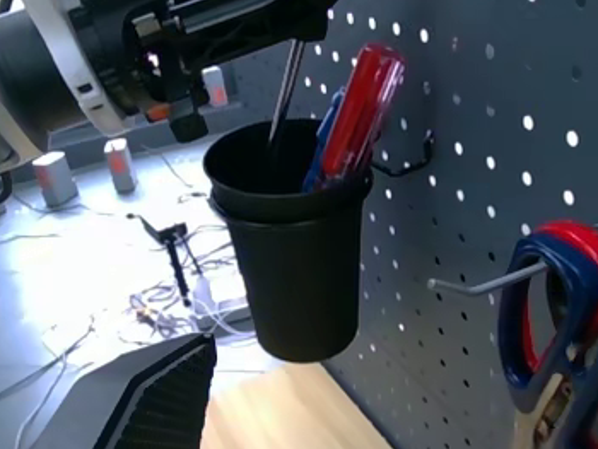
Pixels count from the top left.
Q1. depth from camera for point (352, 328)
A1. 36.3 cm, roughly.

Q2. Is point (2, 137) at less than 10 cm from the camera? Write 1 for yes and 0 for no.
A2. 0

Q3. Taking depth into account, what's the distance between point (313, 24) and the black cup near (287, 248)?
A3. About 9.8 cm, straight-line.

